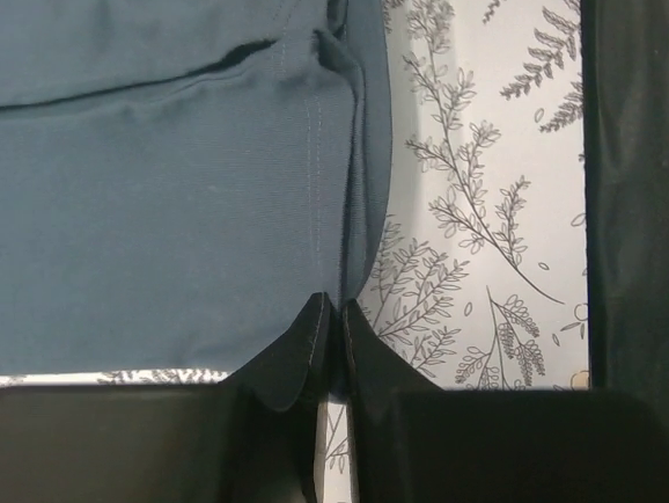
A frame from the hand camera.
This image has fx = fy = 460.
How far away from the viewer does the spot at x=311, y=95 sit? Roughly is fine.
178 millimeters

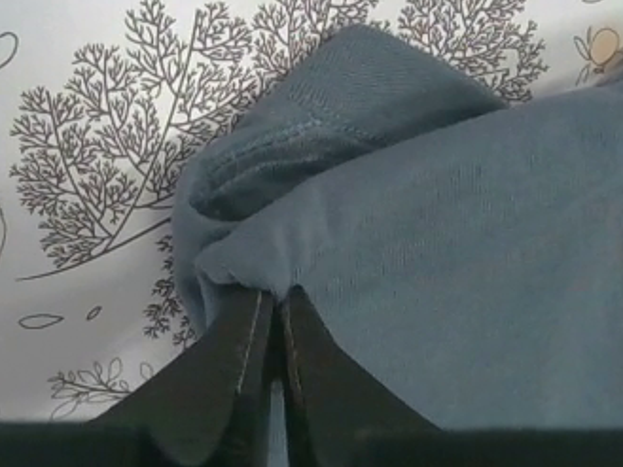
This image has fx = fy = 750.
How far away from the viewer does the spot at x=466, y=65 sit? Roughly is fine.
183 millimeters

